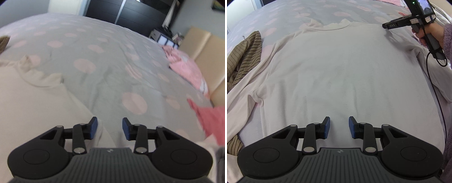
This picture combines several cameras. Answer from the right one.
need distance the spot at (268,18) to the white long-sleeved shirt at (339,67)
(1) 12.9in
(2) 6.7in
(3) 24.8in
(4) 3.5in
=> 3
need distance the spot at (397,65) to the spot at (378,77)
(1) 3.4in
(2) 8.2in
(3) 5.3in
(4) 2.2in
=> 1
need distance the spot at (283,133) to the spot at (351,62)
(1) 8.3in
(2) 13.9in
=> 1
need distance the spot at (285,120) to the spot at (338,132)
(1) 2.6in
(2) 4.1in
=> 2
please estimate depth for the white long-sleeved shirt at (339,67)
(1) 19.2in
(2) 9.3in
=> 2
How far is the spot at (283,133) from where the picture was taken?
(1) 3.2in
(2) 5.8in
(3) 10.5in
=> 1
In this image, is the spot at (338,132) over 5in away from the camera?
(1) Yes
(2) No
=> 1
Please tell me the depth of the spot at (397,65) as seen from the camera.
(1) 9.9in
(2) 15.6in
=> 1
